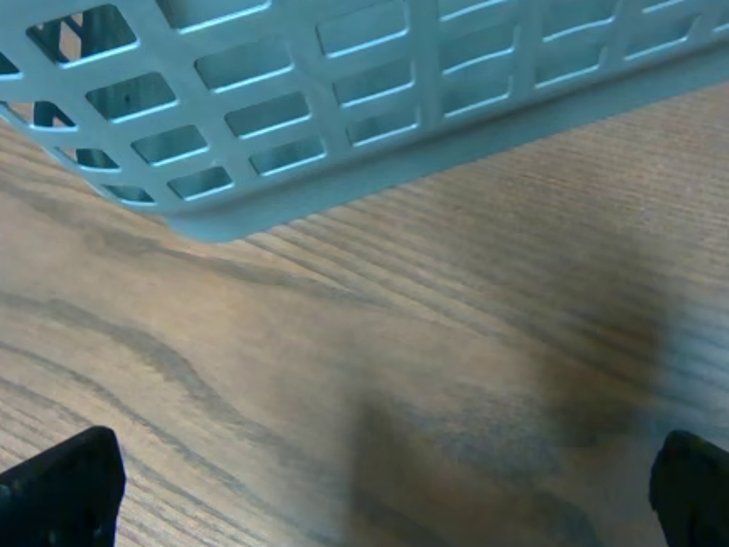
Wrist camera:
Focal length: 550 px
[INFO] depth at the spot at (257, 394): 211 millimeters
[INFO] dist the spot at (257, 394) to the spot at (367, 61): 127 millimeters
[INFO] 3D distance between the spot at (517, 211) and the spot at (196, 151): 129 millimeters
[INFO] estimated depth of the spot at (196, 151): 183 millimeters
